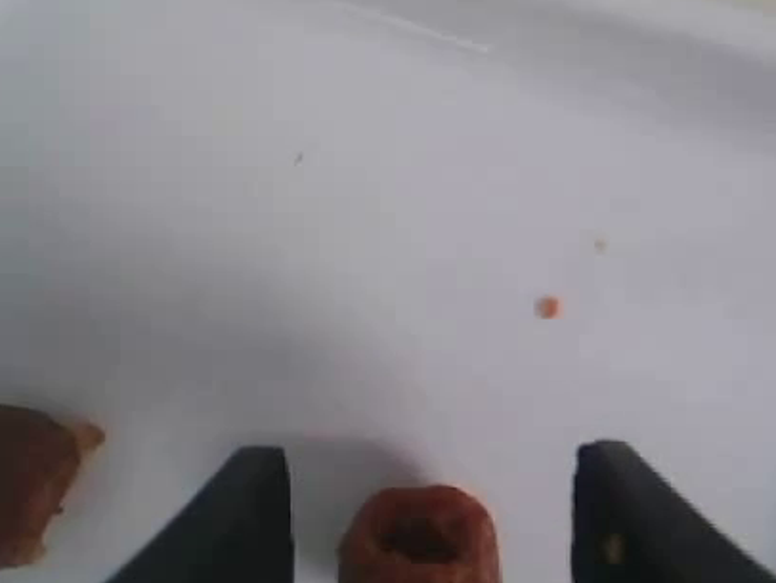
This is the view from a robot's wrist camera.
Operator: Shift needed to aim at the white tray at pixel <270, 172>, excluding any forward motion?
(1) 1.1 inches to the right, 1.2 inches up (2) 1.1 inches to the left, 1.2 inches up (3) 1.1 inches to the left, 1.2 inches down (4) 1.1 inches to the right, 1.2 inches down
Robot: (2) 1.1 inches to the left, 1.2 inches up
Operator: Quick check: fingertips to the white tray at pixel <270, 172>, along the approach axis, how far?
(1) 1.0 inches (2) 4.7 inches (3) 0.4 inches (4) 2.1 inches
Robot: (4) 2.1 inches
